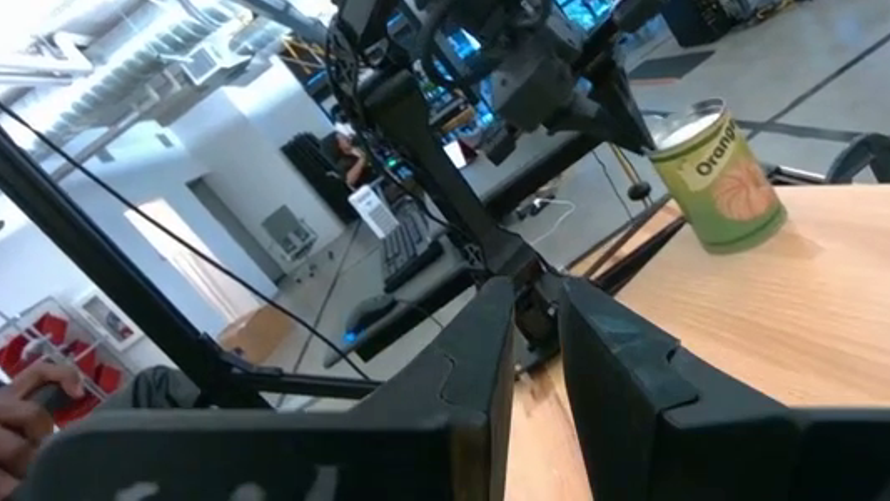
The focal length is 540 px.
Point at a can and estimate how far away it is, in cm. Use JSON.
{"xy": [703, 159], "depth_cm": 40.6}
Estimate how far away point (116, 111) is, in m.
4.45
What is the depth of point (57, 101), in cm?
402.6
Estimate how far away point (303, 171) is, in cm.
510.6
